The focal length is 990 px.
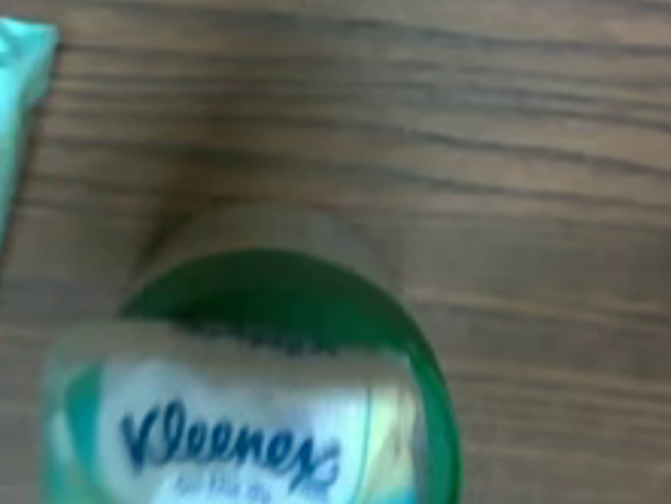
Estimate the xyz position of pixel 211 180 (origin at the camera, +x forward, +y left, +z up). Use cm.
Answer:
(23.2, 3.0, 1.6)

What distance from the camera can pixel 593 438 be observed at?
0.821ft

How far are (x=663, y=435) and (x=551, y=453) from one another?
0.03 metres

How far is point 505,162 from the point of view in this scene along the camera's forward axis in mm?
236

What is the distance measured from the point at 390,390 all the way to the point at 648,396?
0.438ft

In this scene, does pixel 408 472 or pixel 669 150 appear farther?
pixel 669 150

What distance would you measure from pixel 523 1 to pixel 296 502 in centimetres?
14.0

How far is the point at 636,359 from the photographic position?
24.7 cm

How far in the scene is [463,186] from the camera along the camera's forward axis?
0.774 feet

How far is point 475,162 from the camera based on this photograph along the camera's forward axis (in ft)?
0.77

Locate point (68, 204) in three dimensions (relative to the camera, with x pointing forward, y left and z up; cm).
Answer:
(23.1, 6.4, 1.1)

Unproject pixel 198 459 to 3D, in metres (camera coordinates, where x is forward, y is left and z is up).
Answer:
(0.129, 0.018, -0.028)

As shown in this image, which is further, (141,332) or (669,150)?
(669,150)

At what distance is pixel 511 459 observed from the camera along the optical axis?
0.25 m

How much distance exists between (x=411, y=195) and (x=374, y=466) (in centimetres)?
11.2

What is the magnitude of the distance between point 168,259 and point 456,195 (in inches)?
3.07

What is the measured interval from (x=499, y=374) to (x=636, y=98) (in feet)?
0.23

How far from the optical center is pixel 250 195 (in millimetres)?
233

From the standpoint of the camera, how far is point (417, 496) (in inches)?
5.38

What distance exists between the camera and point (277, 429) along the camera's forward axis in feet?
0.42

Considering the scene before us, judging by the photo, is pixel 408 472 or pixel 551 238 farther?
pixel 551 238
